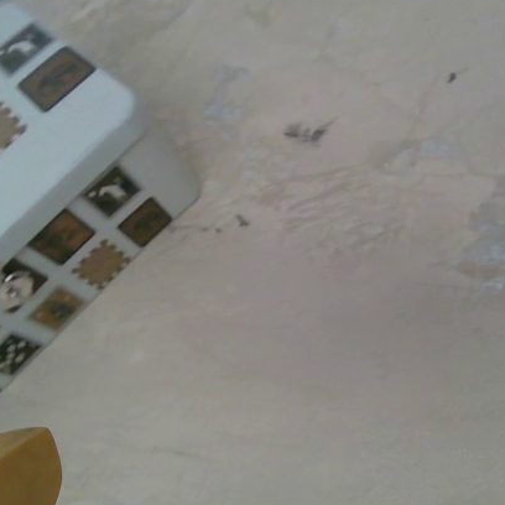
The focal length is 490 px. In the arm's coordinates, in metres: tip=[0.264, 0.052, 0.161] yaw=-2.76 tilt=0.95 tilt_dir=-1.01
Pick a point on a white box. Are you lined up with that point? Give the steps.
White box: at (42, 181)
Spot straight below the gripper: (385, 492)
Gap right in the picture ≈ -0.152 m
Gap up in the picture ≈ 0.140 m
Picture right, in the arm's axes = (cos(yaw), sin(yaw)) = (cos(-2.76), sin(-2.76)) = (-0.928, -0.372)
Picture up, in the arm's axes = (-sin(yaw), cos(yaw)) = (0.372, -0.928)
Move = gap right × picture right + gap up × picture up = -0.152 × (-0.928, -0.372) + 0.140 × (0.372, -0.928) = (0.193, -0.073) m
Goal = tip + move = (0.264, 0.052) + (0.193, -0.073) = (0.457, -0.021) m
Length of the move = √(0.193² + (-0.073)²) = 0.206 m
Lined up (within 0.02 m)? 0.206 ≥ 0.02, so no
